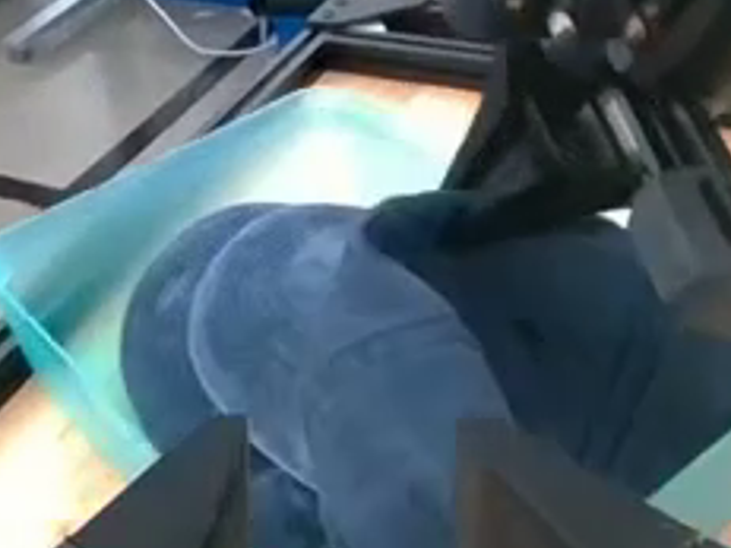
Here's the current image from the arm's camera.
Measured from the camera, the spot at (194, 289) is 395mm away.
In this photo, of the blue denim hat located at (318, 378) and the spot at (71, 448), the more distant one is the spot at (71, 448).
The spot at (305, 464) has a depth from the camera of 292mm.
A string stretched from the spot at (194, 289) to the blue denim hat located at (318, 378) would measure 115mm.
The range from the camera to the spot at (235, 137) is 449mm.
Of the spot at (704, 324) and the spot at (539, 476), the lower depth value goes to the spot at (539, 476).
The camera is separated from the spot at (216, 248) by 400mm.
The straight-line distance between the spot at (216, 248) and the spot at (305, 464) is 132mm.
